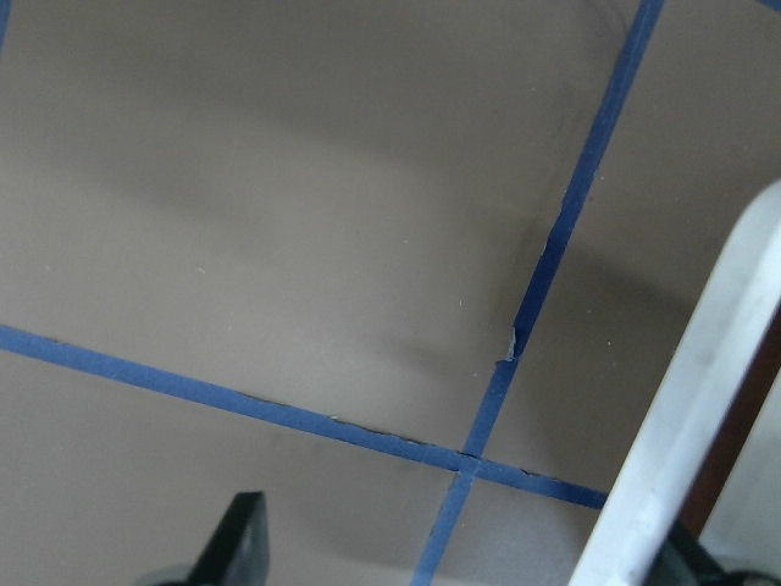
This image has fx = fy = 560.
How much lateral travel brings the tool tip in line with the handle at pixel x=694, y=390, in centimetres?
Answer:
6.6 centimetres right
